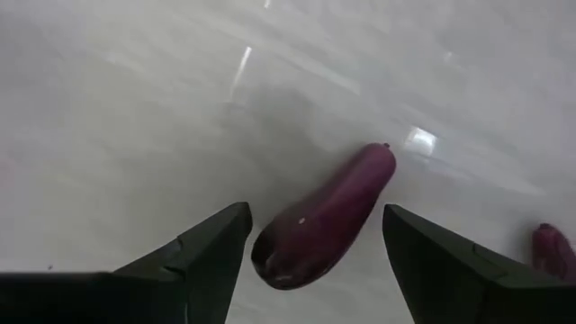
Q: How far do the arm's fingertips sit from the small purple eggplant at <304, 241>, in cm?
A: 1.7 centimetres
